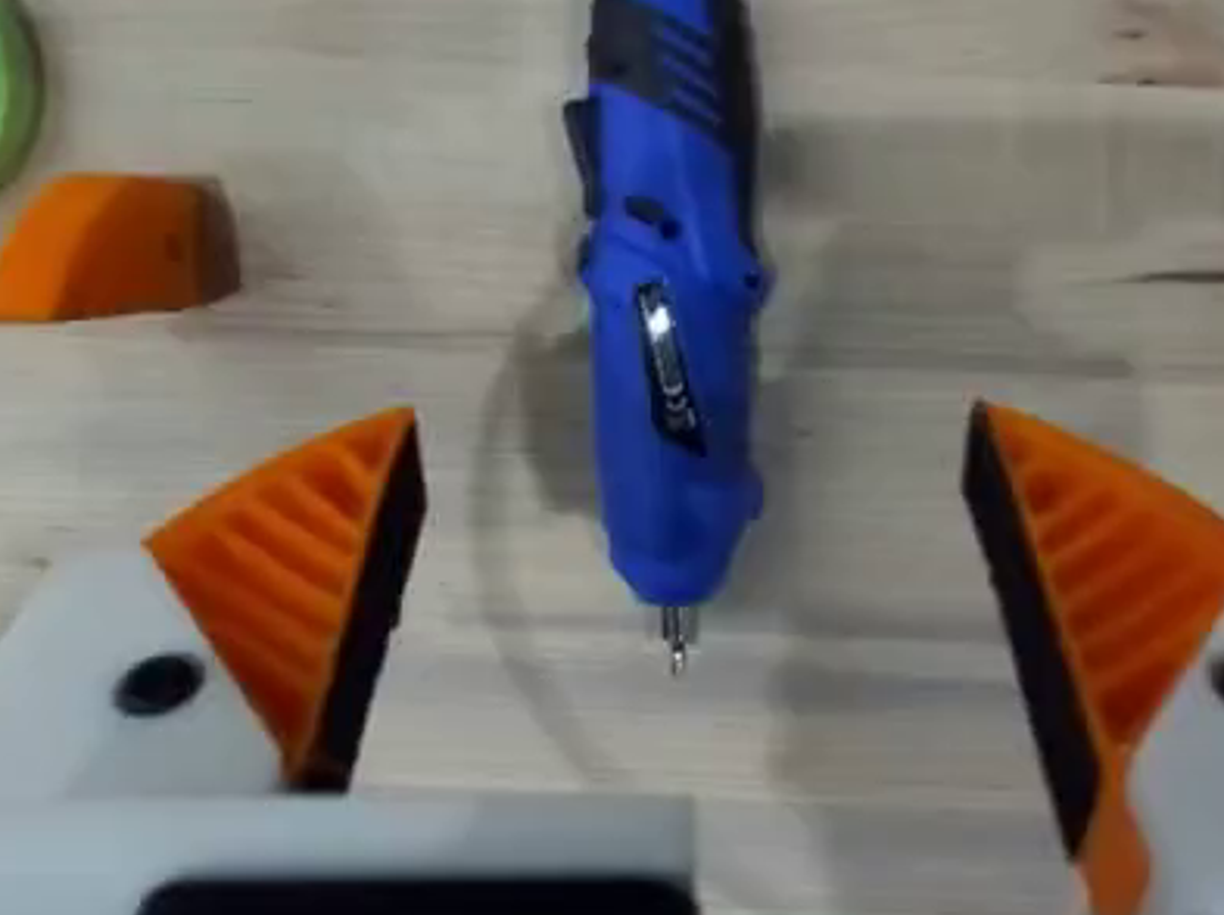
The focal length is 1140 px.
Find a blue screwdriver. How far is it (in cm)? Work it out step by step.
Location: (664, 241)
Endpoints: (583, 288), (769, 275)
Size in pixels = sqrt((769 - 583)^2 + (288 - 275)^2) = 186 px
Physical size ≈ 5.4 cm
Depth = focal length * physical size / size in pixels = 1140 * 5.4 / 186 = 33.1 cm
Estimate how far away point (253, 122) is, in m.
0.355
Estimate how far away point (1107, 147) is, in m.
0.353
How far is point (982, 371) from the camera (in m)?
0.360
